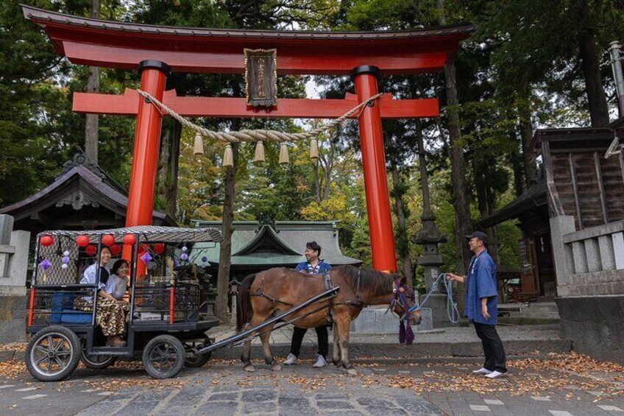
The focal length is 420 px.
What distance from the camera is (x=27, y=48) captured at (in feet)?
42.7

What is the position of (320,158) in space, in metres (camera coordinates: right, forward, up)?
(0.67, 33.78, 3.92)

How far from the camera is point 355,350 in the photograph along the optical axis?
24.9ft

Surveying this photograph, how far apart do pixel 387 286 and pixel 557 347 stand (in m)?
3.47

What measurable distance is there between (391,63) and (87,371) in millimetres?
9225

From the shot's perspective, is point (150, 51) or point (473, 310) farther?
point (150, 51)

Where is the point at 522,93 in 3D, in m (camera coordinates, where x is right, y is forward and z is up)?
(5.97, 12.06, 3.24)

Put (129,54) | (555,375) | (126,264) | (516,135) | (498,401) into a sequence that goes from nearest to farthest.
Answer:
(498,401)
(555,375)
(126,264)
(129,54)
(516,135)

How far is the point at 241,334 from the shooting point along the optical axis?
6.15 meters

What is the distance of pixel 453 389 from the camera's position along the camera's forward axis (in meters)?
5.01

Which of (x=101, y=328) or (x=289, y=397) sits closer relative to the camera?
(x=289, y=397)

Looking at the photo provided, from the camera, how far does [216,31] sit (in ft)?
32.1

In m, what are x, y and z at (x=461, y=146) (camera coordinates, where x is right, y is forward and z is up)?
(4.48, 12.72, 1.85)

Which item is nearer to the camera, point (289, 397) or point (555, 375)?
point (289, 397)

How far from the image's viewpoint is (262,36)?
1005cm

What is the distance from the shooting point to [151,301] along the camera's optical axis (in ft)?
20.4

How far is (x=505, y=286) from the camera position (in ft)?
72.3

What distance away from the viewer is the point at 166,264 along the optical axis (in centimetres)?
910

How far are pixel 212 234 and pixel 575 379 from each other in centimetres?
541

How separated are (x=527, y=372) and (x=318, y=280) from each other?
323 centimetres

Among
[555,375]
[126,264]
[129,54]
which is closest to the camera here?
[555,375]

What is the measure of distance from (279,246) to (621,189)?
1383cm

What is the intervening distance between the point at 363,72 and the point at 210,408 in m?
8.43
